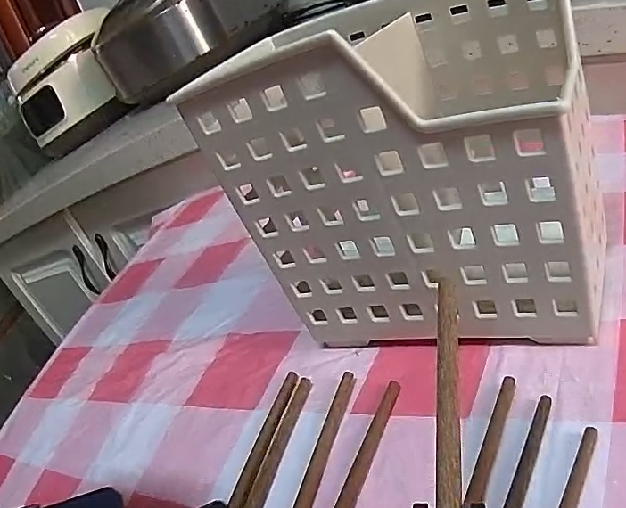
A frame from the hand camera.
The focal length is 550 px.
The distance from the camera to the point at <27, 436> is 37.3 centimetres.
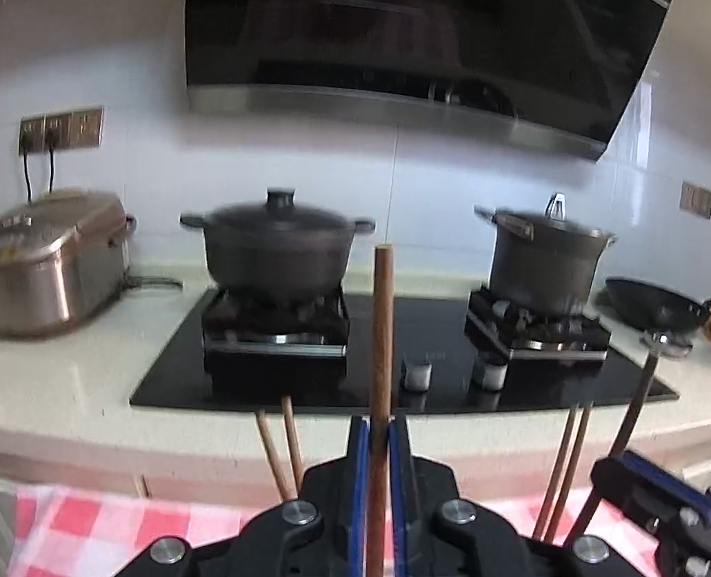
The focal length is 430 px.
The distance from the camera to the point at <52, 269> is 53.6 centimetres.
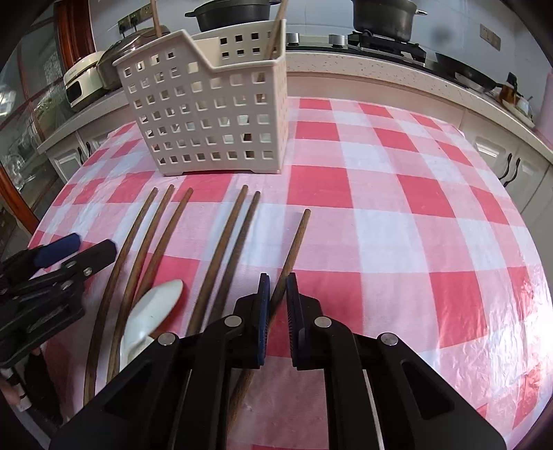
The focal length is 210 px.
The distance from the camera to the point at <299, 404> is 8.6 centimetres.
